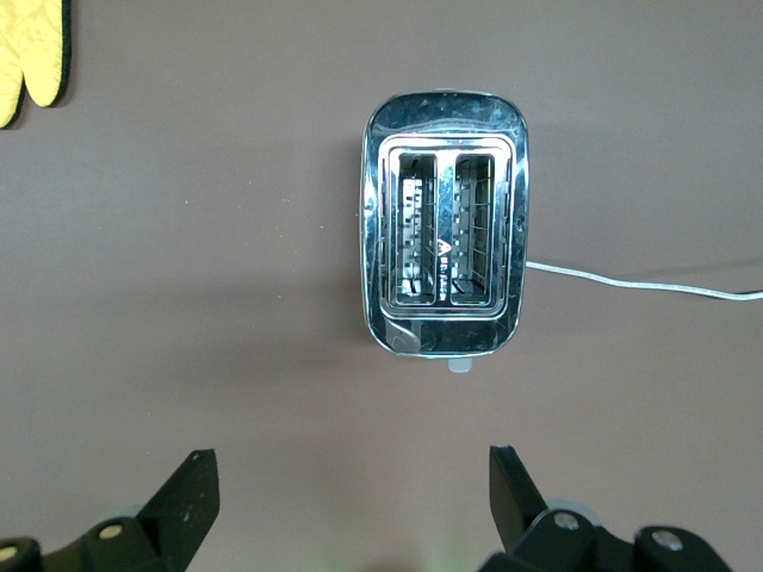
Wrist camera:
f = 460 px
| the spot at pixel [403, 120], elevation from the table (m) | 0.183 |
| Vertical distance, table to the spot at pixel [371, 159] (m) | 0.180 |
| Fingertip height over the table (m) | 0.455 |
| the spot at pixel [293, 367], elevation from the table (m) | 0.000 |
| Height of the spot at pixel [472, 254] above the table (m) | 0.124 |
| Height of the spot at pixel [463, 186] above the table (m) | 0.131 |
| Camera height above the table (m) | 0.607 |
